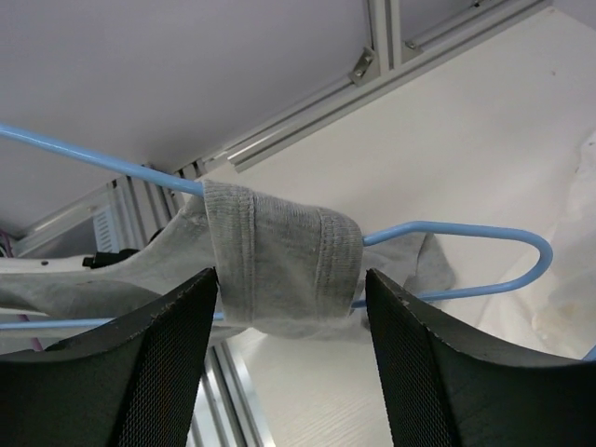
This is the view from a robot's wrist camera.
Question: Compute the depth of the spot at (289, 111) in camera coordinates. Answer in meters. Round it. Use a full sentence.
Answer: The distance from the camera to the spot at (289, 111) is 0.60 meters.

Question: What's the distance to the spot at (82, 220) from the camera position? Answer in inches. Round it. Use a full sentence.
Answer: Relative to the camera, the spot at (82, 220) sits at a depth of 26 inches.

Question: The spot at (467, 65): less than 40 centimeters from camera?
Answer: no

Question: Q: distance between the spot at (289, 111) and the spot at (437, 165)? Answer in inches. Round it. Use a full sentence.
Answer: The vector from the spot at (289, 111) to the spot at (437, 165) has a length of 10 inches.

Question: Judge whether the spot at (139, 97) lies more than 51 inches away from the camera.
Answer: no

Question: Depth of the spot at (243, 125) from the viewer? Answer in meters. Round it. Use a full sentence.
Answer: Relative to the camera, the spot at (243, 125) sits at a depth of 0.67 meters.

